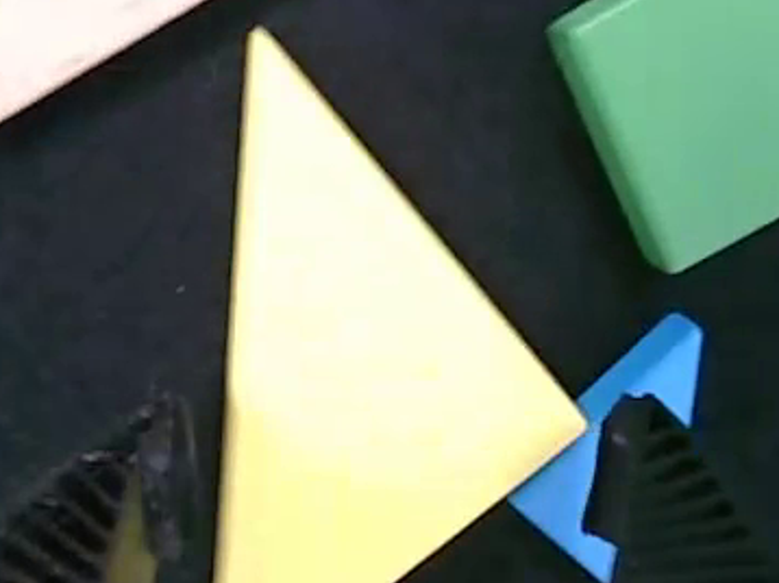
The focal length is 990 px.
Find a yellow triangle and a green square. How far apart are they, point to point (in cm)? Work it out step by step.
Yellow triangle: pixel (347, 388), depth ~ 13.3 cm
Green square: pixel (738, 59), depth ~ 12.1 cm
Offset across the image ~ 6.2 cm
Depth offset = 13.3 - 12.1 = 1.2 cm
Distance = sqrt(offset across the image**2 + depth offset**2) = sqrt(6.2**2 + 1.2**2) = 6.3 cm
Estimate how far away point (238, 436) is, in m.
0.133
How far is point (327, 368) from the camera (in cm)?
13.2
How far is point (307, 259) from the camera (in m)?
0.127
